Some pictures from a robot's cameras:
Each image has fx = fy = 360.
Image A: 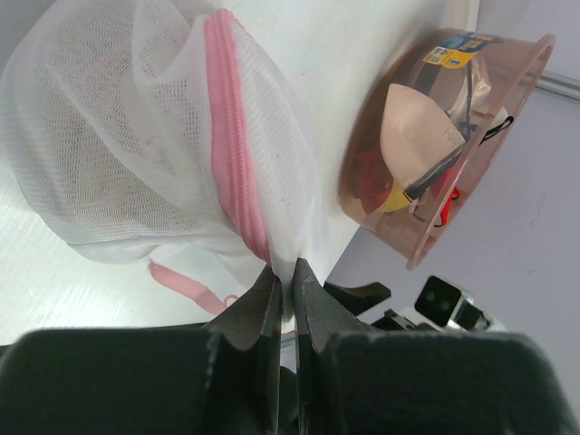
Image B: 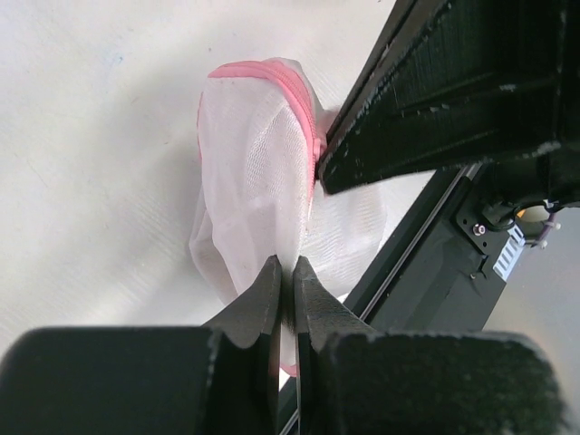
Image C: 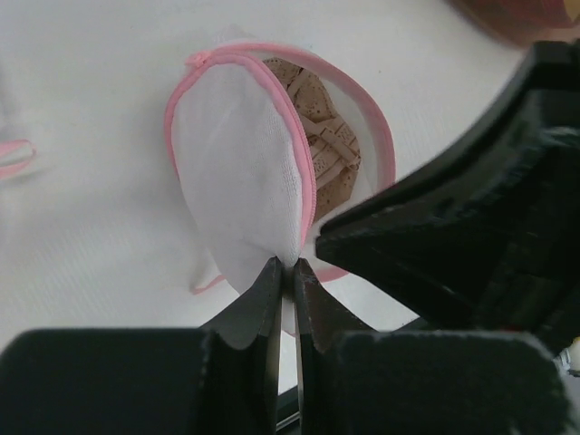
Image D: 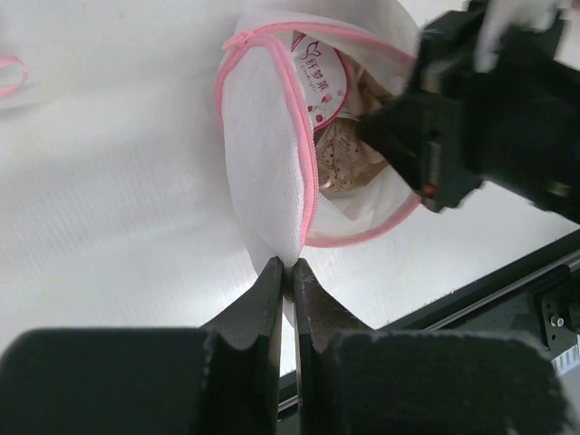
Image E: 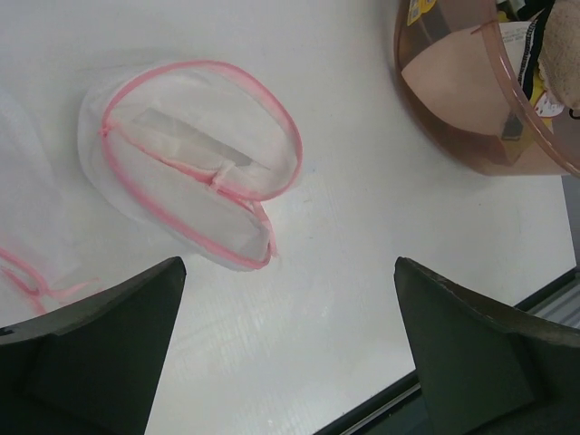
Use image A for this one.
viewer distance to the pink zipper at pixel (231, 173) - 12.3 centimetres
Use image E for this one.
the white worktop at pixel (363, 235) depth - 44.9 centimetres
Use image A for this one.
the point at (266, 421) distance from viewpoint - 7.4 centimetres
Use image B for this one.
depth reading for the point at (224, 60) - 32.8 centimetres
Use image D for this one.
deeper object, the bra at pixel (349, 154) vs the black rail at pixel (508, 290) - The black rail
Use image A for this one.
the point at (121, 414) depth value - 2.9 centimetres
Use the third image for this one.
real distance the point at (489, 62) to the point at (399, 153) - 16.6 centimetres
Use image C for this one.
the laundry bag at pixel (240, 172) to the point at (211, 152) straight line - 2.1 centimetres
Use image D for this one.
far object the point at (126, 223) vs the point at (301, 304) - The point at (126, 223)
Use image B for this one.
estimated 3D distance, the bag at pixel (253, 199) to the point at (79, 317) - 21.2 centimetres
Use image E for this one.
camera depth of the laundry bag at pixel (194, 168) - 36.2 centimetres
